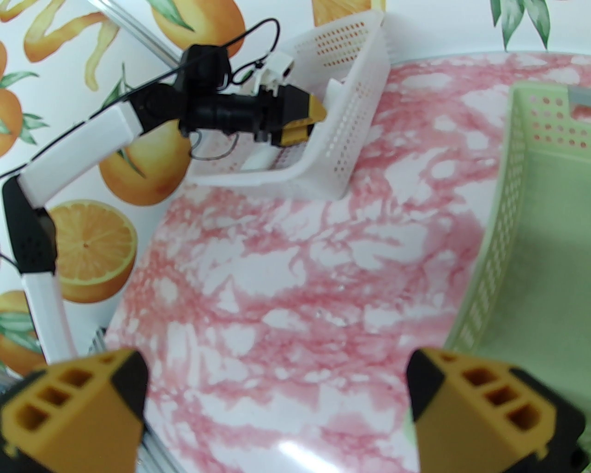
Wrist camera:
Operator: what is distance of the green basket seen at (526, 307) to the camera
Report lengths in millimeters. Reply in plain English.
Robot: Relative to the camera, the green basket sits at a depth of 174 millimetres.
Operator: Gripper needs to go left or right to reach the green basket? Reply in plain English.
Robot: With respect to the fingers, the green basket is located on the right.
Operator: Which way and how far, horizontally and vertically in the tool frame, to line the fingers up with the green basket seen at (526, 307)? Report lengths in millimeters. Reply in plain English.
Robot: To line the gripper up with the green basket seen at (526, 307) in its own frame, it should move 198 millimetres right and 55 millimetres down.
